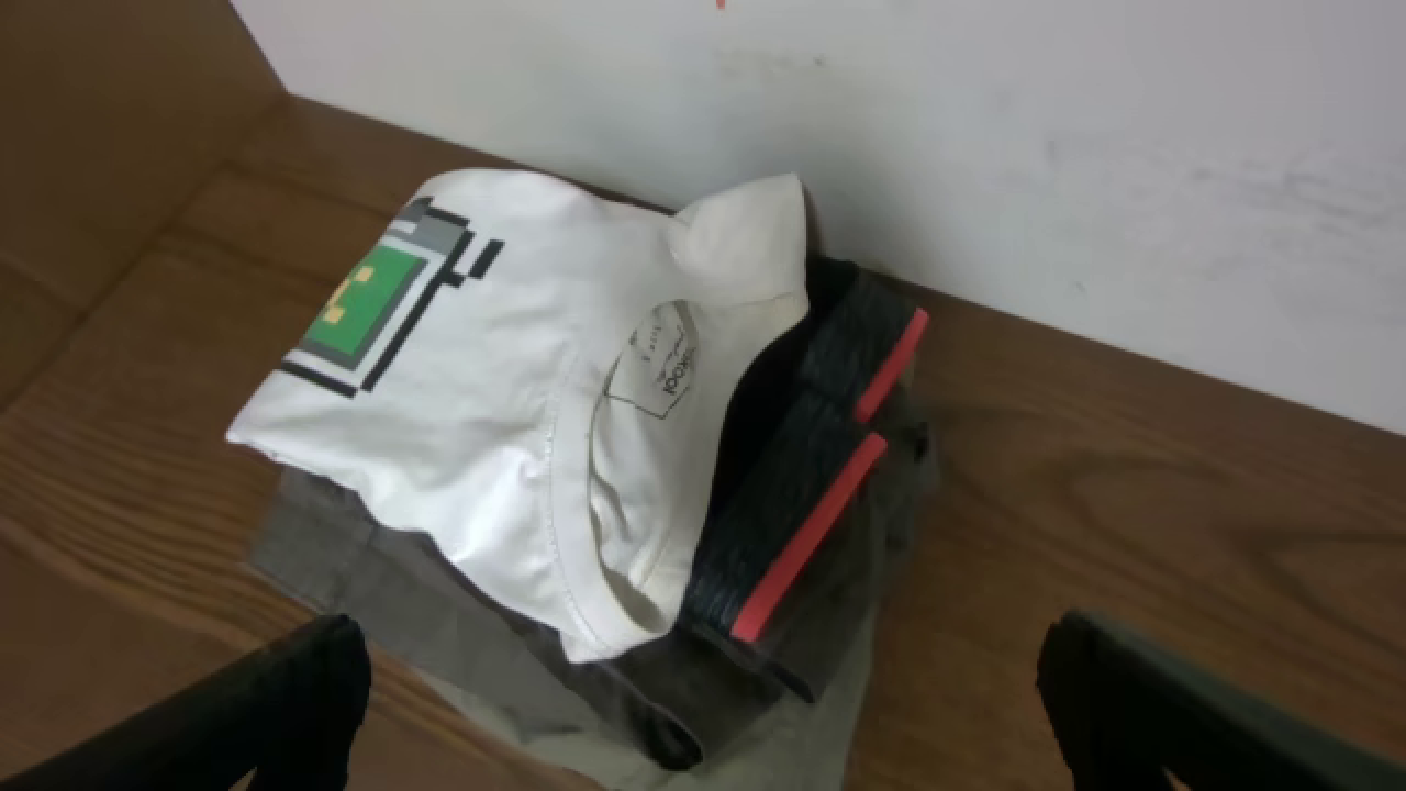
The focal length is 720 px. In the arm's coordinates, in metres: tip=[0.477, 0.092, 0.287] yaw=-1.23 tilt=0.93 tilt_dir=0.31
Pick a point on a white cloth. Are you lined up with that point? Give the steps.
White cloth: at (499, 387)
Where the gripper would land, going straight down: (685, 719)
Gap right in the picture ≈ -0.085 m
Gap up in the picture ≈ 0.134 m
Picture right, in the arm's axes = (cos(yaw), sin(yaw)) = (cos(-1.23), sin(-1.23)) = (0.334, -0.942)
Picture up, in the arm's axes = (-sin(yaw), cos(yaw)) = (0.942, 0.334)
Move = gap right × picture right + gap up × picture up = -0.085 × (0.334, -0.942) + 0.134 × (0.942, 0.334) = (0.098, 0.125) m
Goal = tip + move = (0.477, 0.092) + (0.098, 0.125) = (0.575, 0.217) m
Length of the move = √(0.098² + 0.125²) = 0.159 m
Lined up (within 0.02 m)? 0.159 ≥ 0.02, so no
